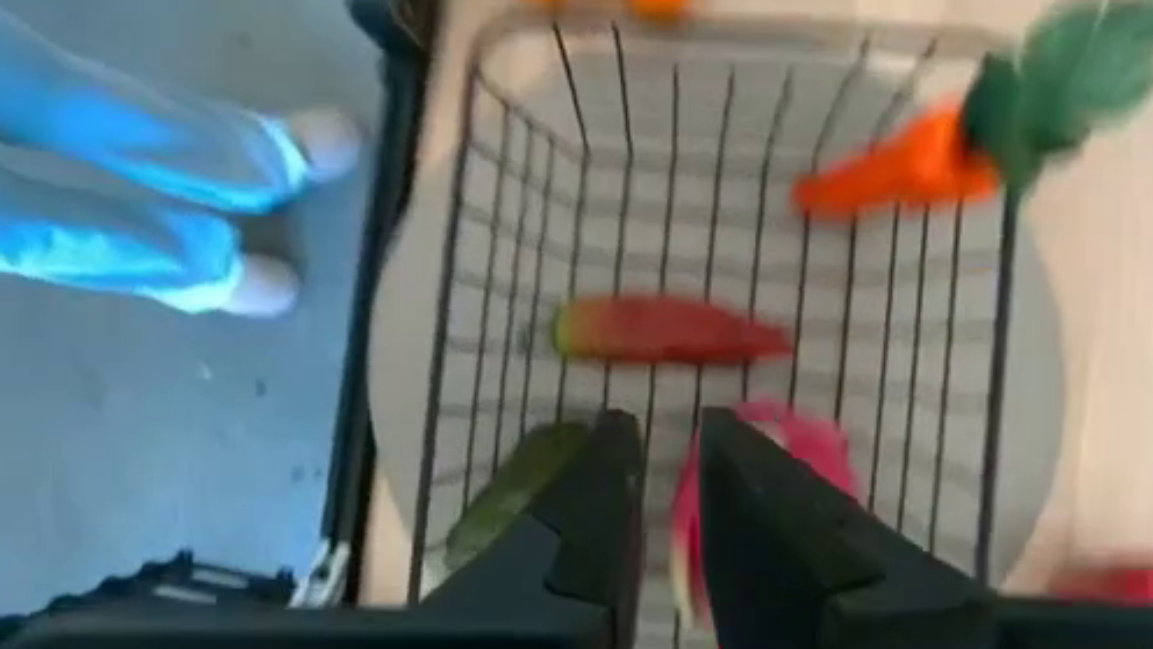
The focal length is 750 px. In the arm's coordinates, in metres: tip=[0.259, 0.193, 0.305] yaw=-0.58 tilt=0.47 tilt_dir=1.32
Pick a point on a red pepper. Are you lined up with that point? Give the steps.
Red pepper: at (672, 331)
Where the gripper would land: (696, 398)
Offset right in the picture ≈ -0.013 m
Offset up in the picture ≈ 0.036 m
Picture right, in the arm's axes = (cos(yaw), sin(yaw)) = (cos(-0.58), sin(-0.58)) = (0.836, -0.548)
Picture up, in the arm's axes = (-sin(yaw), cos(yaw)) = (0.548, 0.836)
Move = offset right * picture right + offset up * picture up = -0.013 * (0.836, -0.548) + 0.036 * (0.548, 0.836) = (0.009, 0.037) m
Target = tip + move = (0.259, 0.193) + (0.009, 0.037) = (0.268, 0.230) m
Distance to move = sqrt(0.009^2 + 0.037^2) = 0.038 m
Lined up (within 0.02 m)? 0.038 >= 0.02, so no
